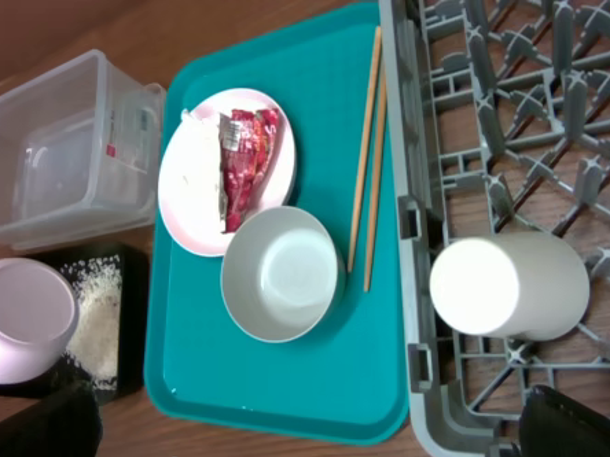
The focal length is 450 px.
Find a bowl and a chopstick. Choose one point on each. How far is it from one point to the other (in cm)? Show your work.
Bowl: at (282, 275), depth ≈ 43.7 cm
Chopstick: at (359, 194), depth ≈ 41.1 cm
Difference in the image plane ≈ 10.5 cm
Depth difference = 43.7 − 41.1 = 2.6 cm
Distance = √(difference in the image plane² + depth difference²) = √(10.5² + 2.6²) = 10.8 cm
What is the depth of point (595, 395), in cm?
30.1
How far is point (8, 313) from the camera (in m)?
0.382
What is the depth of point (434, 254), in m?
0.338
